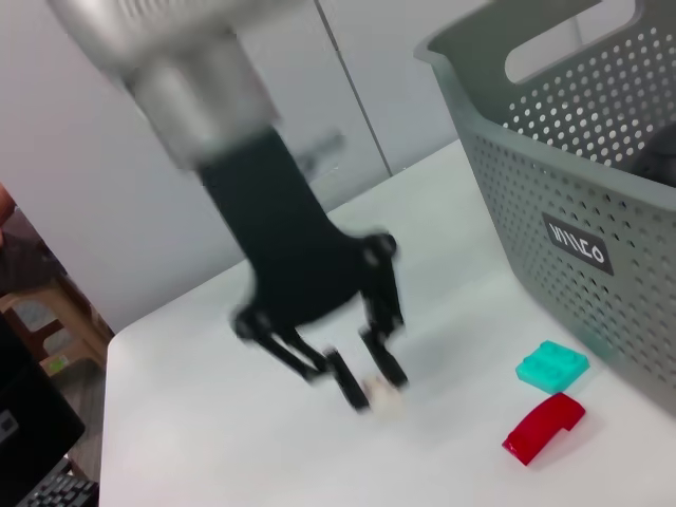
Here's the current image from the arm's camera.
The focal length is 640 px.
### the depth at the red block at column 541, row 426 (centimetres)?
36 cm

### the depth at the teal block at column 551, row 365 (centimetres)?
39 cm

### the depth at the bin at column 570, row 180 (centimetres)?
29 cm

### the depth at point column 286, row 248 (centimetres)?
35 cm

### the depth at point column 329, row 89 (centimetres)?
71 cm

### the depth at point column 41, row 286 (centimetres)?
206 cm

